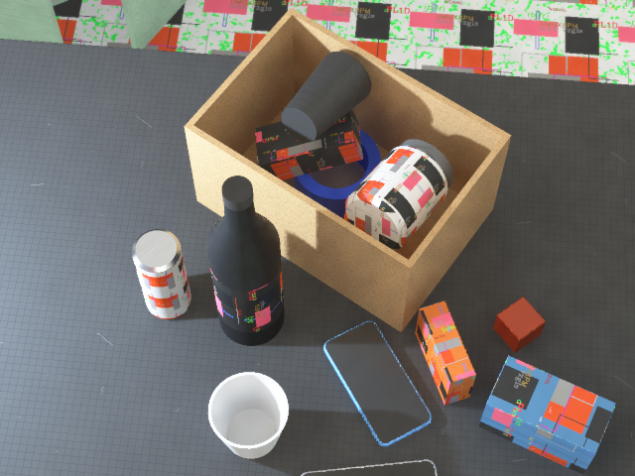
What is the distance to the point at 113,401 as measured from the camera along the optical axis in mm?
1451

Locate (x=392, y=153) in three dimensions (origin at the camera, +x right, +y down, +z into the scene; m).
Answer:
(0.084, -0.095, 1.441)

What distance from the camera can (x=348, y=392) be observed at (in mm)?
1450

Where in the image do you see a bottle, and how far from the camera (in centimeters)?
[246,268], 130.9 centimeters

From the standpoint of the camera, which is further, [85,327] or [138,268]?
[85,327]

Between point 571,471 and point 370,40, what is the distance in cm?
141.6

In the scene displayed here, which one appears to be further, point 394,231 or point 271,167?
point 271,167

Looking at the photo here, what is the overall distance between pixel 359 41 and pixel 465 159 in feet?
3.930

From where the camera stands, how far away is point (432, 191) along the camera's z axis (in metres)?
1.418

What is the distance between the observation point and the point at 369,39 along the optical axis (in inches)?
104.39

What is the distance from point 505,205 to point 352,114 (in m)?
0.223

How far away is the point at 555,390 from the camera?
1.377 metres

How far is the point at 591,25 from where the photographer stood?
8.750 ft

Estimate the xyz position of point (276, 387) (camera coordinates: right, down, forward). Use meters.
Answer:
(-0.044, 0.160, 1.380)

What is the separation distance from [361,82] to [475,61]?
1.213 meters

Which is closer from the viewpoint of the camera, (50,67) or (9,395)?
(9,395)

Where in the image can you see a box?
(310, 155)

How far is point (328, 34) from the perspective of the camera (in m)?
1.475

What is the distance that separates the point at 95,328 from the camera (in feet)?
4.893
